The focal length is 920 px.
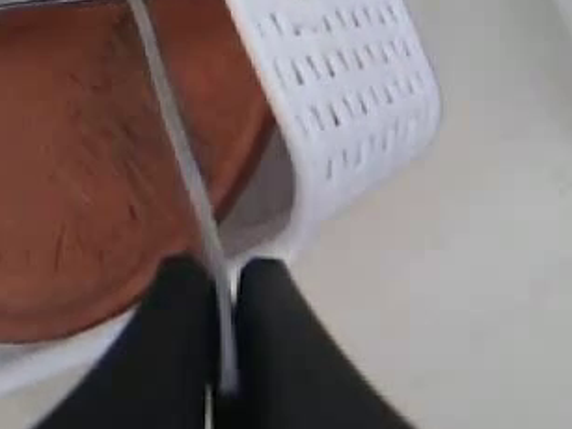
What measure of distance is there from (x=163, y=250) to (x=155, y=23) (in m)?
0.057

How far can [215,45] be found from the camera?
200 mm

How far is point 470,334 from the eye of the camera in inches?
9.42

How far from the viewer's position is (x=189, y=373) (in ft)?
0.289

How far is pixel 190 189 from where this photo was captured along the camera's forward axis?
0.191 meters

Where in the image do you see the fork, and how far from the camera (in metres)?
[144,38], 0.210 metres

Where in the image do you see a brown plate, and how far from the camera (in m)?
[34,152], 0.236 m

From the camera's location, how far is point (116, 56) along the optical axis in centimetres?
22.3

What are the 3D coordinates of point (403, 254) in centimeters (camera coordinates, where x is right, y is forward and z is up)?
(3.0, 24.3, -1.0)

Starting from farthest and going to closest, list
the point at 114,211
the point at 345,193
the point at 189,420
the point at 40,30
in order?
1. the point at 40,30
2. the point at 114,211
3. the point at 345,193
4. the point at 189,420

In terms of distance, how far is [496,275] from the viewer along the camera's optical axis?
23.3cm

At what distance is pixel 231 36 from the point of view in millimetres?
197

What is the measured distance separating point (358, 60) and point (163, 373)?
107 millimetres

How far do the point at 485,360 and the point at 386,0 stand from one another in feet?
0.301

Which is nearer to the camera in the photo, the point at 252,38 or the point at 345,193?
the point at 252,38

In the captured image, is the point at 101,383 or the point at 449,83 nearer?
the point at 101,383

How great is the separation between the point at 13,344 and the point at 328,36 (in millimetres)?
106

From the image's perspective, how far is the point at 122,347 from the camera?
0.092m

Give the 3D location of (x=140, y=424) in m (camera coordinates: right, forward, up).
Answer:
(-0.012, 0.078, -0.017)
